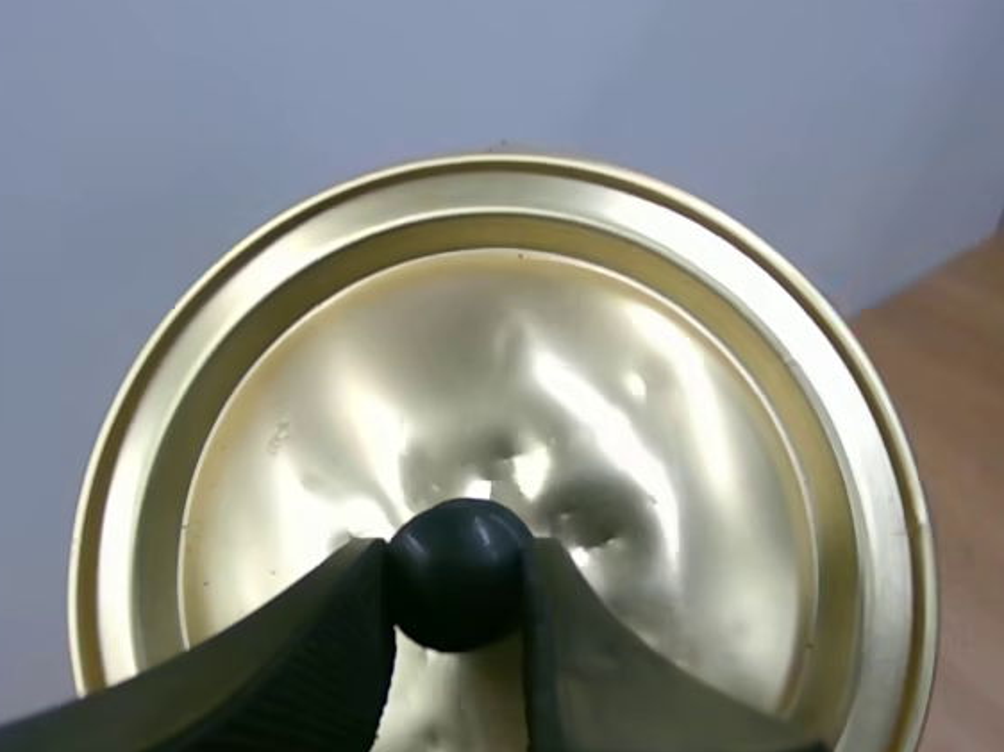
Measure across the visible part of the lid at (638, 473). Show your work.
True size ≈ 16.8 cm
Edges: (122, 393), (926, 519)
Apparent size = √((926 − 122)² + (519 − 393)²) = 814 px
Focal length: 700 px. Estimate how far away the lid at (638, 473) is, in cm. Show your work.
Depth = focal length × true size ÷ apparent size = 700 × 16.8 ÷ 814 = 14.4 cm
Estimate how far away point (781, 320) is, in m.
0.143
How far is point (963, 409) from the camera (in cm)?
53.2
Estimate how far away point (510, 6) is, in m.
0.305
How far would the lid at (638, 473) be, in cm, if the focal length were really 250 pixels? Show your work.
Depth = focal length × true size ÷ apparent size = 250 × 16.8 ÷ 814 = 5.2 cm
